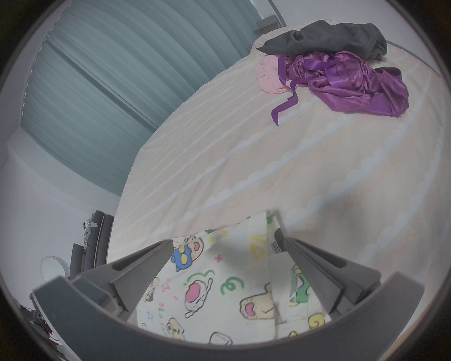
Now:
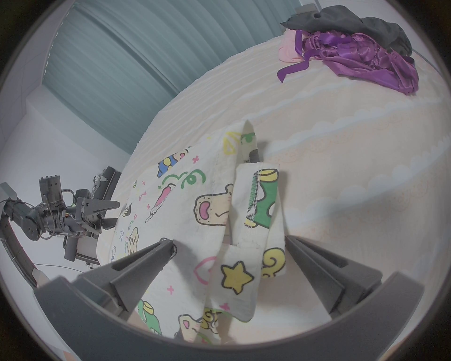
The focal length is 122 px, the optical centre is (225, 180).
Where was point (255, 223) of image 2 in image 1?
[297, 302]
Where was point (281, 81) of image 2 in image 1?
[276, 123]
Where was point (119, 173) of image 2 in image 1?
[109, 216]
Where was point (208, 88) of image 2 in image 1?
[190, 126]
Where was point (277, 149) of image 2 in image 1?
[298, 220]
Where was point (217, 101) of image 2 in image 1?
[207, 147]
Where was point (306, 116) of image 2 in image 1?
[318, 176]
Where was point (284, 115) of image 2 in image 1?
[294, 174]
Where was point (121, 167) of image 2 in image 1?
[110, 210]
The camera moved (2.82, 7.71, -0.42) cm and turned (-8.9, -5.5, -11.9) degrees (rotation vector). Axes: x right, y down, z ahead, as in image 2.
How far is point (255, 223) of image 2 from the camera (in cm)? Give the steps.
Same point in image 1: (297, 302)
Lens distortion: too large to triangulate
Depth by eye ≈ 8.2 cm
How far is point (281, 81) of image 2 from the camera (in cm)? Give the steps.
Same point in image 1: (276, 123)
Lens distortion: too large to triangulate
Depth by eye ≈ 17.3 cm
